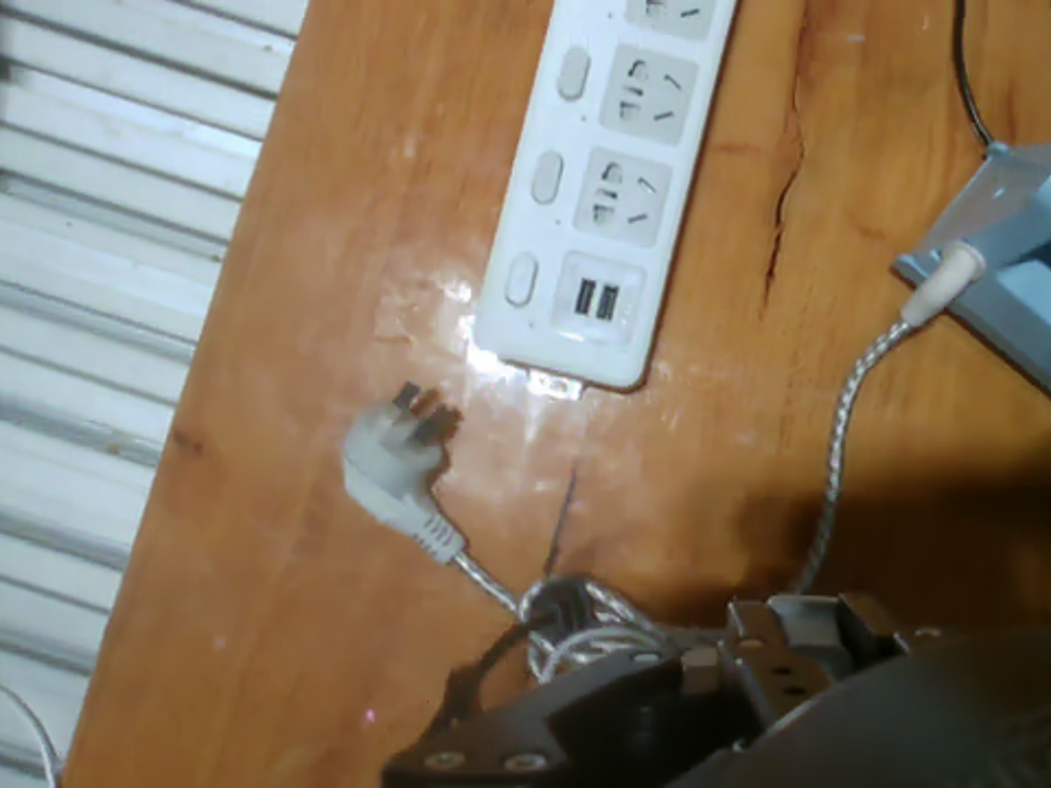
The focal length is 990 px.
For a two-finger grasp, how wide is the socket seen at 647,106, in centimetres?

Close to 3.1 centimetres.

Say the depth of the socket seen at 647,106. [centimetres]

Approximately 36.4 centimetres.

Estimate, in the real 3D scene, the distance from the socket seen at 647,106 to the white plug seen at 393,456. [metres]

Roughly 0.158 metres in a straight line.

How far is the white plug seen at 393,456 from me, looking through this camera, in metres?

Around 0.357 metres.

